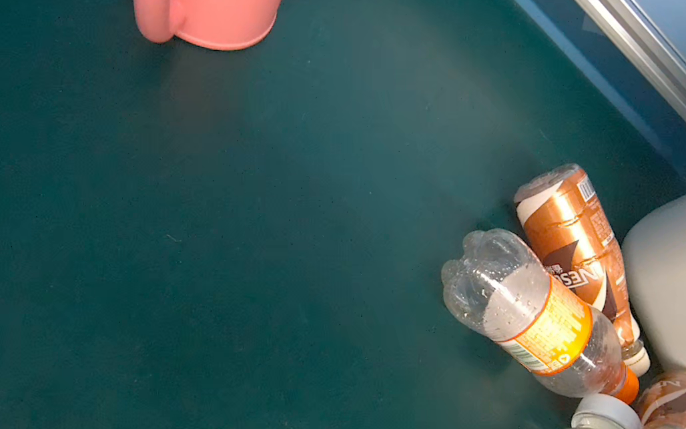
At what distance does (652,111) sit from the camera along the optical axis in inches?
19.33

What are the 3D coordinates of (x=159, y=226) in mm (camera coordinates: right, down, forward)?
(-93, 6, 240)

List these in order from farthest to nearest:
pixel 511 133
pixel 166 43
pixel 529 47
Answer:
pixel 529 47
pixel 511 133
pixel 166 43

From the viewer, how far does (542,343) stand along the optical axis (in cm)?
26.3

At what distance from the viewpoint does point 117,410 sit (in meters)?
0.205

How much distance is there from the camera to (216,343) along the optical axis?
23.1 cm

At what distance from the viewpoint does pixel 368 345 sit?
0.870 feet

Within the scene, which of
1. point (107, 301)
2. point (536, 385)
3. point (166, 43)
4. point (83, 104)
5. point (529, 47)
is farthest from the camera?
point (529, 47)

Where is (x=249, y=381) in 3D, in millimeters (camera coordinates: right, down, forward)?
(-46, 80, 231)

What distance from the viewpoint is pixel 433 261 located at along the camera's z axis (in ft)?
1.006

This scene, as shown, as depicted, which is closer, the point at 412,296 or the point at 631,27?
the point at 412,296

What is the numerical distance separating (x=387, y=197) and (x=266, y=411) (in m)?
0.147

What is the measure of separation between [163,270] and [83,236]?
0.125 feet

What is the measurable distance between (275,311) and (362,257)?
6.4cm

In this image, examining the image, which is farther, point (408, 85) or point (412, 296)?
point (408, 85)

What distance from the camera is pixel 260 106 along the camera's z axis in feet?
0.950

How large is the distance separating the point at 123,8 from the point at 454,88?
0.246m

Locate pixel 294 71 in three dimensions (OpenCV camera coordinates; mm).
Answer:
(-32, -90, 311)

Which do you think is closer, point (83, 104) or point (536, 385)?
point (83, 104)

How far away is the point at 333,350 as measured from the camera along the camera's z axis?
0.255 m

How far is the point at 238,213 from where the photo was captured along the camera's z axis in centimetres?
25.9

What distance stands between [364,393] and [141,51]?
22.3cm

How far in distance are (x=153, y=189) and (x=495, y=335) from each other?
0.213 meters
